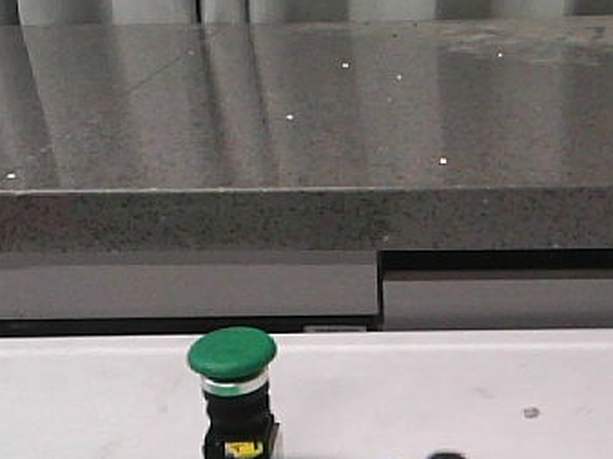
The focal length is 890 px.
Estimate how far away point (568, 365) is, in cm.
52.2
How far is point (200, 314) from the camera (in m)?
0.569
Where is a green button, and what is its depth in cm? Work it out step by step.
Position in the image: (233, 352)
Edge pixels: (187, 353), (274, 353)
Apparent size = 274 - 187 = 87 px
True size ≈ 3.8 cm
Distance from the camera = focal length × true size / apparent size = 890 × 3.8 / 87 = 38.9 cm
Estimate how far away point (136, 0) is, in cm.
111.4
